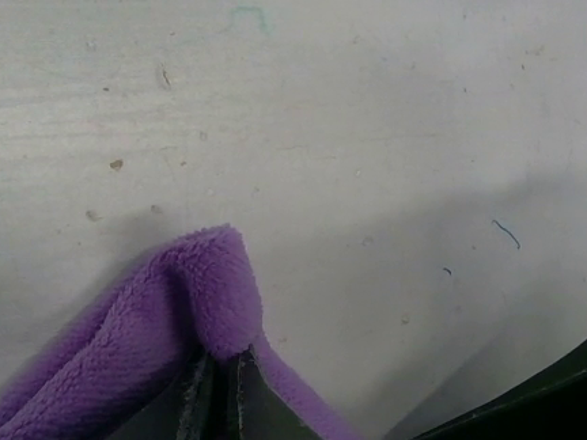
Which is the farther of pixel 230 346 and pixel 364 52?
pixel 364 52

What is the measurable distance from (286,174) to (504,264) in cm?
12.6

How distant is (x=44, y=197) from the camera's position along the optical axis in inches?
5.13

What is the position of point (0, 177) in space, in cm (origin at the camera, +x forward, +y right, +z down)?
(12.5, -7.1, -1.0)

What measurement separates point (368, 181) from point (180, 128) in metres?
0.07

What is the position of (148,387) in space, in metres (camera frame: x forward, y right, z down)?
(0.131, -0.037, 0.043)

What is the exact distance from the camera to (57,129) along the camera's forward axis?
133 millimetres

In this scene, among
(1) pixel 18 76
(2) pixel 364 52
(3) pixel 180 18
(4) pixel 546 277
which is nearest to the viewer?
(1) pixel 18 76

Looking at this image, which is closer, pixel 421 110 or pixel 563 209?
pixel 421 110

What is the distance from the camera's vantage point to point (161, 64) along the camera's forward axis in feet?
0.50

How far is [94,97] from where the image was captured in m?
0.14

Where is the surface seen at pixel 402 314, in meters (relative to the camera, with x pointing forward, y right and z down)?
(0.205, 0.042, 0.037)

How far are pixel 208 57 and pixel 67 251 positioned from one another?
71 mm

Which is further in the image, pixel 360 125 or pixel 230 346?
pixel 360 125

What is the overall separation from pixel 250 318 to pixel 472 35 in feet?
0.55

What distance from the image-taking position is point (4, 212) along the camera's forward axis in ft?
0.41

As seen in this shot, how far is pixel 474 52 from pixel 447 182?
0.06 m

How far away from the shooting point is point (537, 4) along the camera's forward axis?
268 millimetres

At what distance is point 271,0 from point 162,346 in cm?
11.4

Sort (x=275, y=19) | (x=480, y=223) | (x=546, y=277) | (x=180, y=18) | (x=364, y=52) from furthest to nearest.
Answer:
(x=546, y=277)
(x=480, y=223)
(x=364, y=52)
(x=275, y=19)
(x=180, y=18)

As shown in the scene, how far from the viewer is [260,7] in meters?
0.17

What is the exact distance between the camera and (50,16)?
13.4 cm

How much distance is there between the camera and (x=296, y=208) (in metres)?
0.18
